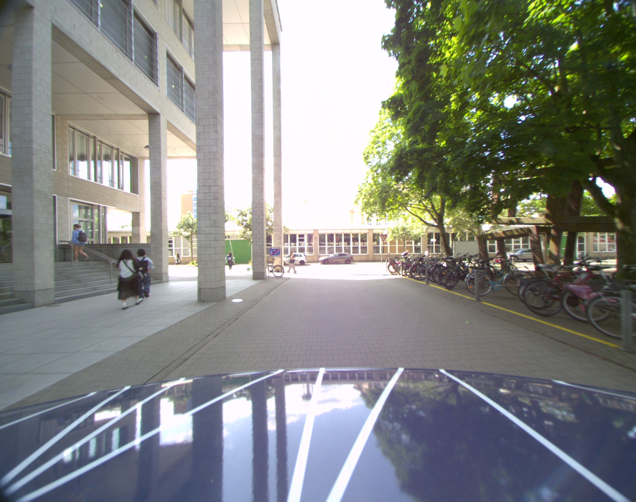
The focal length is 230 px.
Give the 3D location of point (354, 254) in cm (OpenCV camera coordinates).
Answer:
(533, 50, 3311)

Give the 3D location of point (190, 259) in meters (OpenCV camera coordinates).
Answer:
(-18.08, 1.16, 33.66)

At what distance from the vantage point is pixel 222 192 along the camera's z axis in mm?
7289

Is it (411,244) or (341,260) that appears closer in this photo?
(341,260)

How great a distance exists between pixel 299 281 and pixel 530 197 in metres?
9.94

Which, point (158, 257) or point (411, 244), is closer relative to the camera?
point (158, 257)

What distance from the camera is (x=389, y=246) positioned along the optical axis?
32913mm

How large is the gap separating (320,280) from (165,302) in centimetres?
736

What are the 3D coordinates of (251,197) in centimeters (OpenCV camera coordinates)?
(-342, -279, 1217)

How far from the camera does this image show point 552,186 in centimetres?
445

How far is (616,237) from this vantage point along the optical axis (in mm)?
5677

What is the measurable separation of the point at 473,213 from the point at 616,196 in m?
3.06

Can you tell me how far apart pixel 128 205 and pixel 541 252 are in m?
24.1

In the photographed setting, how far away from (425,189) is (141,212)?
20124mm

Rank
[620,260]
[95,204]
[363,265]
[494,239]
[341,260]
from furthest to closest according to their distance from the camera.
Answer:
[341,260]
[363,265]
[95,204]
[494,239]
[620,260]

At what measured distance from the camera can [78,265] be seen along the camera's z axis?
10485mm

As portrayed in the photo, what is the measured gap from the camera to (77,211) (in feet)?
46.0

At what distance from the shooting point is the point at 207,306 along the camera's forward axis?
22.5ft

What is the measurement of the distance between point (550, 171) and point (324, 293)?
22.6 feet

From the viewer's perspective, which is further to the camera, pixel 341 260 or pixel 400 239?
pixel 400 239

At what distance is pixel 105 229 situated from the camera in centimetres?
1526

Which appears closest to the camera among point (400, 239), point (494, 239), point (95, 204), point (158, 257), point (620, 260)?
point (620, 260)

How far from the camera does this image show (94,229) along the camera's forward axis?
1494 centimetres
